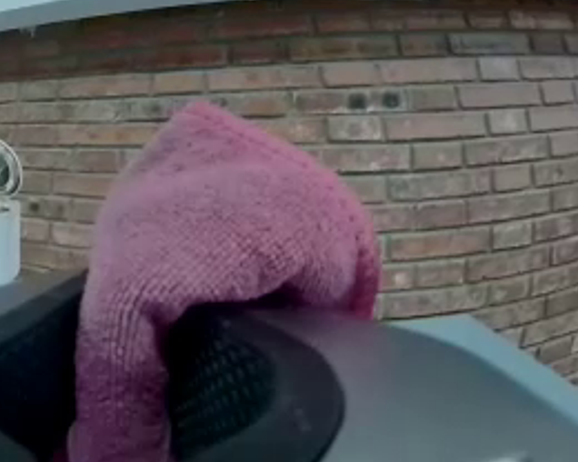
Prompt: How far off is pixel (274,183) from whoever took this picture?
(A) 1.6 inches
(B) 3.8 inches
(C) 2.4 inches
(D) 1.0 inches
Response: (B)

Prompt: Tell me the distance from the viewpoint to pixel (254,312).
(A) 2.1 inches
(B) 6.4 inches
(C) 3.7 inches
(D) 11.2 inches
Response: (C)

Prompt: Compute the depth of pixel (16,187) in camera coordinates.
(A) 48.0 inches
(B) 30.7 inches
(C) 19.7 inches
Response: (C)

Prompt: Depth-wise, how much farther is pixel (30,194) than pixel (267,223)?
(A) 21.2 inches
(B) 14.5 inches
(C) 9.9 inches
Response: (A)

